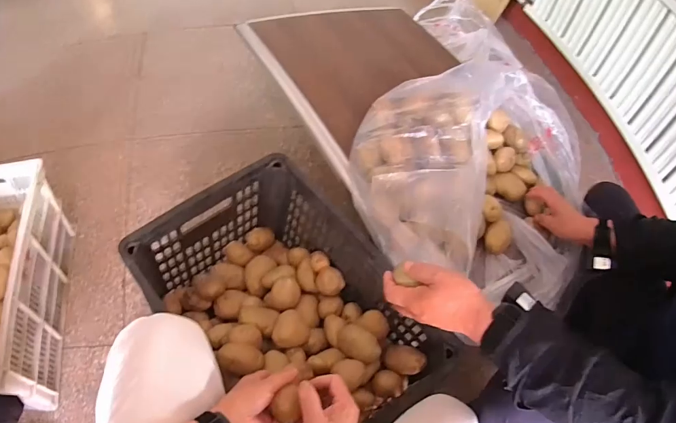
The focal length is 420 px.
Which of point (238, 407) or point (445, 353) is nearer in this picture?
point (238, 407)

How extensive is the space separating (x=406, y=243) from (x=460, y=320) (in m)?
0.25

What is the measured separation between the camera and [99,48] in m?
1.36

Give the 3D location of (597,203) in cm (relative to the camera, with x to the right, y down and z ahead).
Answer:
(55.0, -3.8, 76.3)

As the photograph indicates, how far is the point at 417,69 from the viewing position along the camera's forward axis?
1042 millimetres

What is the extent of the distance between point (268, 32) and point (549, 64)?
1.61m

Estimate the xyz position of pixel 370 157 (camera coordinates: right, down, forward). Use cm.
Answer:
(6.2, -10.1, 78.3)

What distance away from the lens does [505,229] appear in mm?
769

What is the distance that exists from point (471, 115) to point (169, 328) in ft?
2.04

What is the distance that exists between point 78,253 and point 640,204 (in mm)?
2067

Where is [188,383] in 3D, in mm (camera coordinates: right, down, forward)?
(-169, 195, 429)

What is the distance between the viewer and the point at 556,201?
2.466 ft

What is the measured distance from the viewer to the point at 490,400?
47.4 centimetres

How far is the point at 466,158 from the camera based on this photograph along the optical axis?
742mm

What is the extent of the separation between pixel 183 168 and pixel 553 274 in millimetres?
933

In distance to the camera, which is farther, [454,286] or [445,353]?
[445,353]

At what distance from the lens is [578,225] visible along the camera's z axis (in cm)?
71.3

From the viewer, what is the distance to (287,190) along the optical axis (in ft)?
2.65

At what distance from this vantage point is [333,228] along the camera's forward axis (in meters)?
0.74

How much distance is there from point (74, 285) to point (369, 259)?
0.68 metres
